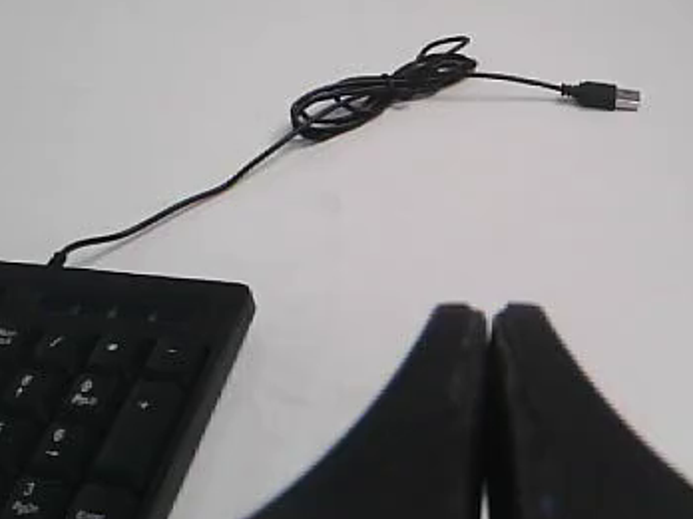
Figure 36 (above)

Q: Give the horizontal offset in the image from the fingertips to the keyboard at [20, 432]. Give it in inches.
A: left: 5.3in
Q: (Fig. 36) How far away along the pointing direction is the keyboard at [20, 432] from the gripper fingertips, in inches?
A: roughly 5.7in
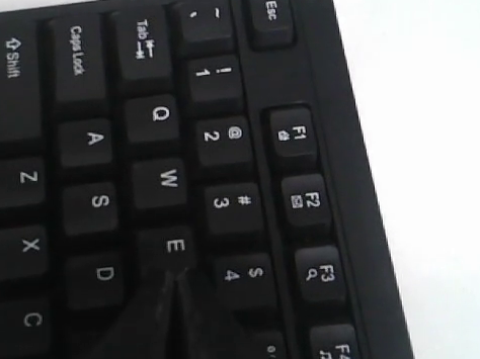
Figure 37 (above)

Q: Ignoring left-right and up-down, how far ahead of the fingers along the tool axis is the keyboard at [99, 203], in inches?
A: roughly 0.9in
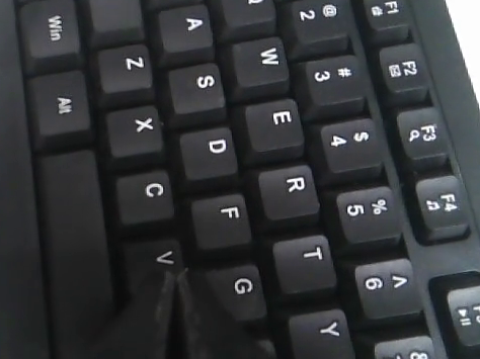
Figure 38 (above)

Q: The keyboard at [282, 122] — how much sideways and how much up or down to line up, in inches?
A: right: 1.2in / up: 1.7in
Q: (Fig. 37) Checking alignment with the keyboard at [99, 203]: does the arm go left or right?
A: left
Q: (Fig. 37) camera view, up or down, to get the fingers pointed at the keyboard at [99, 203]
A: up
